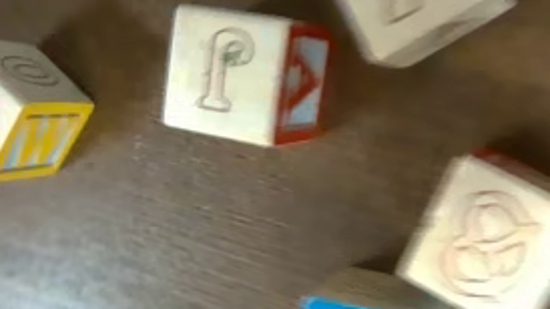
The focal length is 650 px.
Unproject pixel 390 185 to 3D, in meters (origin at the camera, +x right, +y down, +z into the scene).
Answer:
(0.032, 0.009, 0.178)

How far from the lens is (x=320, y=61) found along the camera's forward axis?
0.176 meters

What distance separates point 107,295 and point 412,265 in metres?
0.122

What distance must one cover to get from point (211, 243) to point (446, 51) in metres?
0.092

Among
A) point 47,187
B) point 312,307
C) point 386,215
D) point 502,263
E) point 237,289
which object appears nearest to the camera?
point 502,263

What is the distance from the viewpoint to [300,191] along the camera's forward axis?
0.190m

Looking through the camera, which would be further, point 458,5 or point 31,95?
point 31,95

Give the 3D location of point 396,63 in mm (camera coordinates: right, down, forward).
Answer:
(30, -22, 159)

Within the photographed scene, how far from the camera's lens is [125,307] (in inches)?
8.73

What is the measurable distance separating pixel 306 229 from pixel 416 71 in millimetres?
55

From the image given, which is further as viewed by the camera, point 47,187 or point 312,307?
point 47,187

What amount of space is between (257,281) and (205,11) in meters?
0.082

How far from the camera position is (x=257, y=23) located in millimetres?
158

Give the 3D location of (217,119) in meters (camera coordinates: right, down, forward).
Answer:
(-0.014, -0.009, 0.166)

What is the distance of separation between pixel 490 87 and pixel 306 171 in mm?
56

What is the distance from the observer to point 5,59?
0.207 meters

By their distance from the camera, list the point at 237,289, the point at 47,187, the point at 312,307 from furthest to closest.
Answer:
the point at 47,187, the point at 237,289, the point at 312,307

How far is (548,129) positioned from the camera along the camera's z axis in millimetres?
159

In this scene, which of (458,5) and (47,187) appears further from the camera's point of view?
(47,187)

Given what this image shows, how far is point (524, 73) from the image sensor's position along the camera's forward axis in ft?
0.526

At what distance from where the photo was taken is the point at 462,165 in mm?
139

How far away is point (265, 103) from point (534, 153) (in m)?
0.069

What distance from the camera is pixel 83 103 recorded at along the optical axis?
21.3 centimetres
